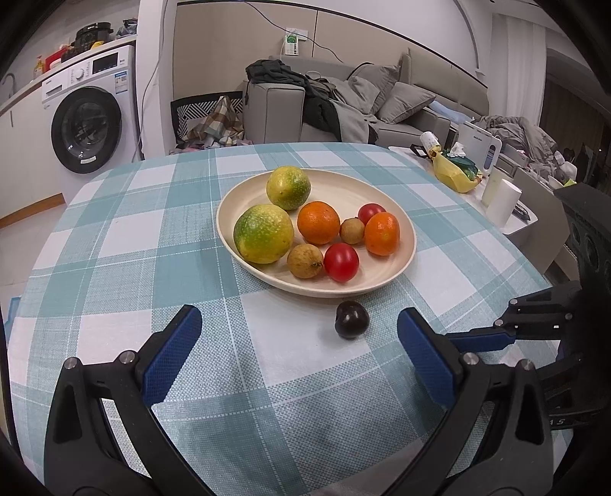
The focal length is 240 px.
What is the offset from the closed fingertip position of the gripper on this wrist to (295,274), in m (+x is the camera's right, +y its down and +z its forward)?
(-0.002, -0.007, 0.051)

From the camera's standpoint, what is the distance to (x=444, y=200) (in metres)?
0.347

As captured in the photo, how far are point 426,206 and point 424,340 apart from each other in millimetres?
294

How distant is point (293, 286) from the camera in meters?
0.153

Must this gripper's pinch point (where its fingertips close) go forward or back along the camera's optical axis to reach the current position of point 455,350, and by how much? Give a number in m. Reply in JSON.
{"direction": "back", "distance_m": 0.062}

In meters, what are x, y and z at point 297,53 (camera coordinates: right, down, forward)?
(-0.008, -1.321, 1.283)

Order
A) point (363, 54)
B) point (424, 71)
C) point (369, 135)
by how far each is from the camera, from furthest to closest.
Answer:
point (424, 71)
point (363, 54)
point (369, 135)

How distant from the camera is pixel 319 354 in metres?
0.145

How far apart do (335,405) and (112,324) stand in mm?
175

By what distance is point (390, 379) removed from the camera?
0.430ft

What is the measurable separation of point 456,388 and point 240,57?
5.937 ft

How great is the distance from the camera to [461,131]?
2.242 ft

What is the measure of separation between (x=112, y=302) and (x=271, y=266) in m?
0.148

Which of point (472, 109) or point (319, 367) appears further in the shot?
point (472, 109)

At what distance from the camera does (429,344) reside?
77mm

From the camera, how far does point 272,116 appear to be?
3.116 ft

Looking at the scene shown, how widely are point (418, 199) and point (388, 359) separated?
0.897 feet

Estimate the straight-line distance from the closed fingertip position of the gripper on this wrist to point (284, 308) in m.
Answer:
0.046

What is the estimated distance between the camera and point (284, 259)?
0.206 m

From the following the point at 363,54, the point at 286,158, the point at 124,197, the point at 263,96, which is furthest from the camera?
the point at 363,54

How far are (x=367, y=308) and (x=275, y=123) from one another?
3.301ft

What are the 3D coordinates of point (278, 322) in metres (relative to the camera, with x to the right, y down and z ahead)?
(-0.014, 0.060, 0.162)

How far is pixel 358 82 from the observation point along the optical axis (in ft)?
3.845

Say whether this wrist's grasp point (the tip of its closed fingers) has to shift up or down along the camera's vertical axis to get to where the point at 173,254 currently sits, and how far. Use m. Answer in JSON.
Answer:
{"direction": "up", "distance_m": 0.021}

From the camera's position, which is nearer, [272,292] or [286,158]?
[272,292]

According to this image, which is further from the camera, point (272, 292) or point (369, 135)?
point (369, 135)

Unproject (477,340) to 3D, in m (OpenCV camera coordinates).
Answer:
(0.130, 0.074, 0.121)
